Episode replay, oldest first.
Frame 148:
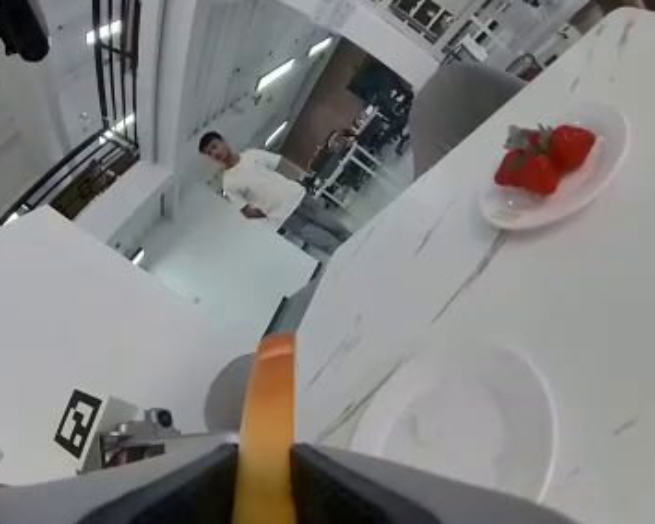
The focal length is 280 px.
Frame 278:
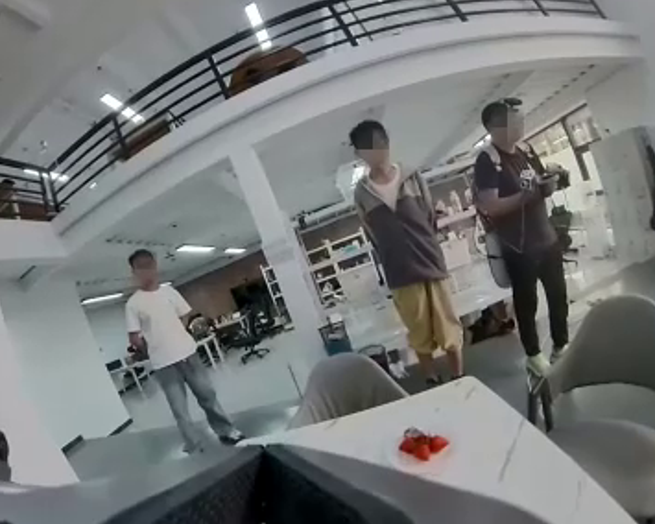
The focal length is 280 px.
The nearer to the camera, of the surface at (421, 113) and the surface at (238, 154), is the surface at (238, 154).
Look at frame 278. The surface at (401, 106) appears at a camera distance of 290.4 cm.
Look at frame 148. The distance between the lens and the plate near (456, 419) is 16.2 cm.
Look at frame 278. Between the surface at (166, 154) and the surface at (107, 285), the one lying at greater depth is the surface at (107, 285).
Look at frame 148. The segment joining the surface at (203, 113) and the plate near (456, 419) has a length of 422.3 cm.
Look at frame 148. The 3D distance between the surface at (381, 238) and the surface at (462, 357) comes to 31.6 cm.
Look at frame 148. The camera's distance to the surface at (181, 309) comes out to 112.9 cm.
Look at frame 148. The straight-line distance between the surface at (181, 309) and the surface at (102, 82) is 346.0 cm.
